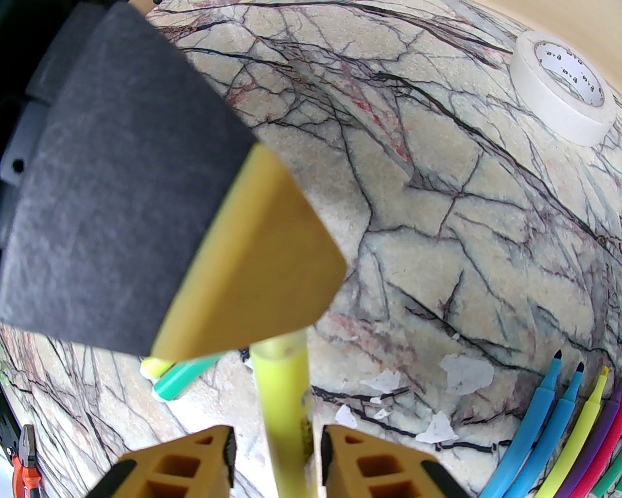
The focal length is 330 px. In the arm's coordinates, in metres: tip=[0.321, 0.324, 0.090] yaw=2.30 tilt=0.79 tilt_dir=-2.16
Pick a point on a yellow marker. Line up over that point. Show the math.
Yellow marker: pixel (279, 358)
Spot straight below the gripper: (287, 414)
Error right in the image ≈ 0.003 m
Error up in the image ≈ 0.018 m
Image right, in the arm's axes = (cos(yaw), sin(yaw)) = (cos(2.30), sin(2.30)) = (-0.666, 0.746)
Image up, in the arm's axes = (-sin(yaw), cos(yaw)) = (-0.746, -0.666)
Move = error right × image right + error up × image up = 0.003 × (-0.666, 0.746) + 0.018 × (-0.746, -0.666) = (-0.015, -0.010) m
Target = tip + move = (0.321, 0.324) + (-0.015, -0.010) = (0.306, 0.314) m
Length of the move = √((-0.015)² + (-0.010)²) = 0.018 m
Lined up to begin with (within 0.02 m)? 0.018 < 0.02, so yes
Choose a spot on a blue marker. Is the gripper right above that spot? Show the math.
Blue marker: pixel (519, 448)
Spot straight below the gripper: (287, 414)
Error right in the image ≈ 0.119 m
Error up in the image ≈ -0.056 m
Image right, in the arm's axes = (cos(yaw), sin(yaw)) = (cos(2.30), sin(2.30)) = (-0.666, 0.746)
Image up, in the arm's axes = (-sin(yaw), cos(yaw)) = (-0.746, -0.666)
Move = error right × image right + error up × image up = 0.119 × (-0.666, 0.746) + (-0.056) × (-0.746, -0.666) = (-0.037, 0.126) m
Target = tip + move = (0.321, 0.324) + (-0.037, 0.126) = (0.284, 0.450) m
Length of the move = √((-0.037)² + 0.126²) = 0.131 m
Lined up (within 0.02 m)? 0.131 ≥ 0.02, so no
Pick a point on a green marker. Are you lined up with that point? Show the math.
Green marker: pixel (178, 379)
Spot straight below the gripper: (287, 414)
Error right in the image ≈ -0.089 m
Error up in the image ≈ -0.002 m
Image right, in the arm's axes = (cos(yaw), sin(yaw)) = (cos(2.30), sin(2.30)) = (-0.666, 0.746)
Image up, in the arm's axes = (-sin(yaw), cos(yaw)) = (-0.746, -0.666)
Move = error right × image right + error up × image up = -0.089 × (-0.666, 0.746) + (-0.002) × (-0.746, -0.666) = (0.061, -0.065) m
Target = tip + move = (0.321, 0.324) + (0.061, -0.065) = (0.382, 0.259) m
Length of the move = √(0.061² + (-0.065)²) = 0.089 m
Lined up (within 0.02 m)? 0.089 ≥ 0.02, so no
